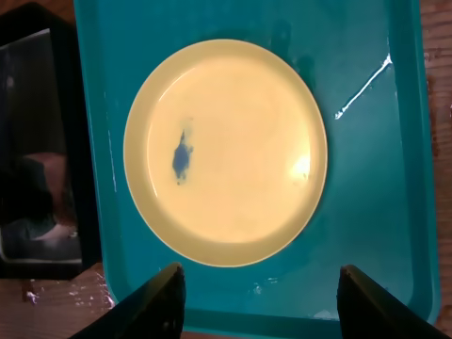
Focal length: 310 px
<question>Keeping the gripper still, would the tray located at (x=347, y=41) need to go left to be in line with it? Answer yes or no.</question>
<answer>yes</answer>
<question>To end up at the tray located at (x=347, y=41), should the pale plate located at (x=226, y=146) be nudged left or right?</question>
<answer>right</answer>
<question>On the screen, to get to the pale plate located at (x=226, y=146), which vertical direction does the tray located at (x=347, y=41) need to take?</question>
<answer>down</answer>
